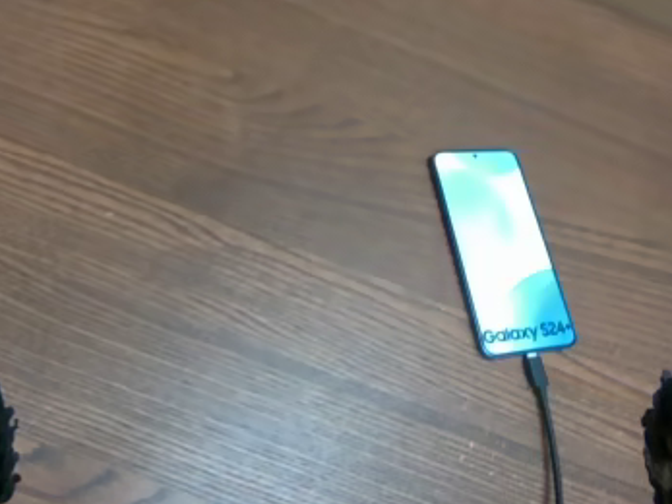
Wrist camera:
please estimate depth for the phone at <512, 285>
I need it in centimetres.
about 44.7 cm
How long is the phone at <512, 285> from one end to the other? I need it in centimetres.
about 15.3 cm
